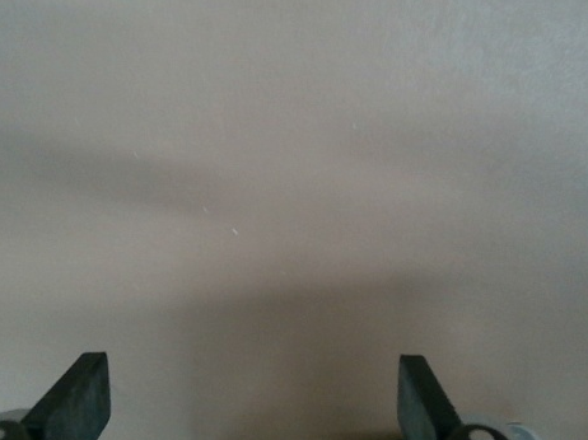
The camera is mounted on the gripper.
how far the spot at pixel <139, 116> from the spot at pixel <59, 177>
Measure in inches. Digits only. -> 2.8
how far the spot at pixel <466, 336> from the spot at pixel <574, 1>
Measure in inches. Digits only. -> 9.7
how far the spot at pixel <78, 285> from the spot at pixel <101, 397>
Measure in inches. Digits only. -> 9.1
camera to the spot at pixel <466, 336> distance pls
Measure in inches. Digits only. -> 15.4
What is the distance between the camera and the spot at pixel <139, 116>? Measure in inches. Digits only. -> 12.4
